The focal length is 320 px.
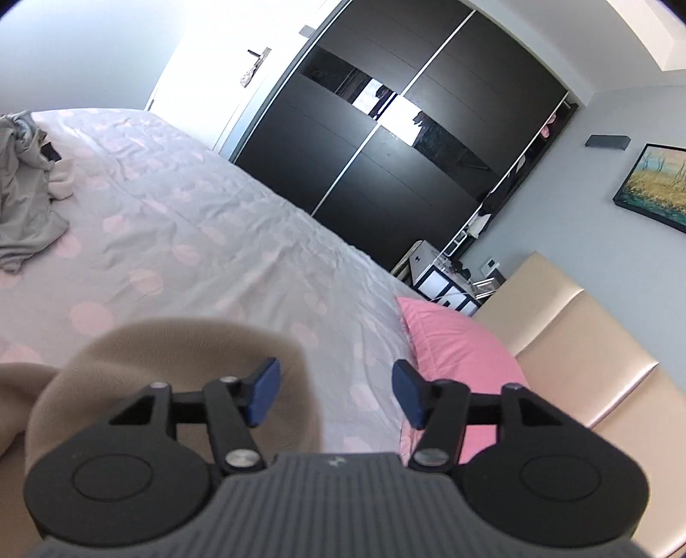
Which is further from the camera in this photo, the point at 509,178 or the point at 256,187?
the point at 509,178

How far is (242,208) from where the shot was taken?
40.64 inches

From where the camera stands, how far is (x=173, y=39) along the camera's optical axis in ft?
5.110

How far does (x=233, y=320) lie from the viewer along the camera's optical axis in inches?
24.47

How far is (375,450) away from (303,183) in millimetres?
1944

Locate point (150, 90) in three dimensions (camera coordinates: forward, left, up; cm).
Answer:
(180.4, 146.5, 152.5)

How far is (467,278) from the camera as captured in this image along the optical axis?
1.791m

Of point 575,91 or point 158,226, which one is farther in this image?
point 575,91

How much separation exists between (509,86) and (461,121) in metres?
0.495

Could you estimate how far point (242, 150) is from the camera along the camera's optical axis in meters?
2.106

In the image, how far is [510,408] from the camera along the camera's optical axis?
0.244 feet

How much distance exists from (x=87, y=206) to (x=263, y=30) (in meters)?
1.968

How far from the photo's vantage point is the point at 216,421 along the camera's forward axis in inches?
2.74

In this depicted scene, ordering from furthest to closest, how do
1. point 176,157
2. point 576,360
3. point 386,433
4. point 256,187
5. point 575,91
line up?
point 575,91, point 256,187, point 176,157, point 576,360, point 386,433

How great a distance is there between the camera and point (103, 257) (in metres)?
0.494

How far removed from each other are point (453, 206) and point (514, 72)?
3.783 feet

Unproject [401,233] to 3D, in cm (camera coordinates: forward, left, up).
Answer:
(222.4, -42.9, 39.0)
